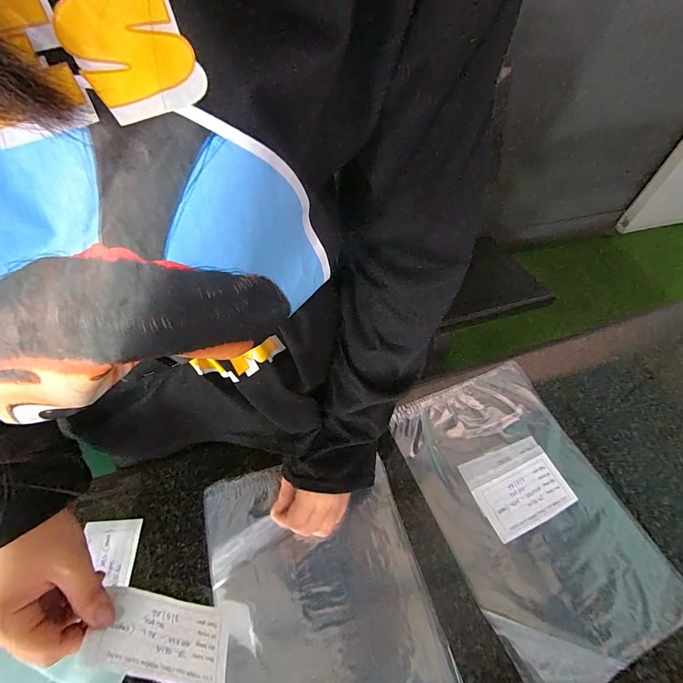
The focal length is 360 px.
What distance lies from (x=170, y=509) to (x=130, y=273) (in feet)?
1.192

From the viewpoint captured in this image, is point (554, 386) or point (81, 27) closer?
point (81, 27)

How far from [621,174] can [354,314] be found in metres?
1.699

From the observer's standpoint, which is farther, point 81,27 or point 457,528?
point 457,528

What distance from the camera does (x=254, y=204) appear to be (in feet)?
0.392

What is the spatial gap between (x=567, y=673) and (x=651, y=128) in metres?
1.905

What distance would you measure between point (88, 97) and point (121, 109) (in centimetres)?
1.0

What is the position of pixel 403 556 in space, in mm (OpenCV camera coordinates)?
(64, 224, 368)

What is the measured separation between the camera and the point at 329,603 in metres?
0.352

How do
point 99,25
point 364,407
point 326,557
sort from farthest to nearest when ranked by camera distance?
point 326,557, point 364,407, point 99,25

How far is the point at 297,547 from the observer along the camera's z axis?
1.233 ft

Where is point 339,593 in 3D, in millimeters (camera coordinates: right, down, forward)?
(-1, 254, 357)

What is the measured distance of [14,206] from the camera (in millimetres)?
117

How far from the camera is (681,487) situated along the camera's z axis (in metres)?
0.411

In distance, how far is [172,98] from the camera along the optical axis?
0.098 meters

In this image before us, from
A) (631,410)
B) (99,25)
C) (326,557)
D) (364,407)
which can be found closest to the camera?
(99,25)

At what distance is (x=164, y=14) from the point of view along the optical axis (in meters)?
0.093

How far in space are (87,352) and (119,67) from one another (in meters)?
0.092

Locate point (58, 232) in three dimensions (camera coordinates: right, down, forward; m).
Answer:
(-0.097, -0.037, 0.123)

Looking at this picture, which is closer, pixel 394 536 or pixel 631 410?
pixel 394 536

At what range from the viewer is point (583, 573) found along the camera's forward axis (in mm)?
364

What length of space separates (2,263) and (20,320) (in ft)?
0.072

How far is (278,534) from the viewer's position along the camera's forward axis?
0.380m
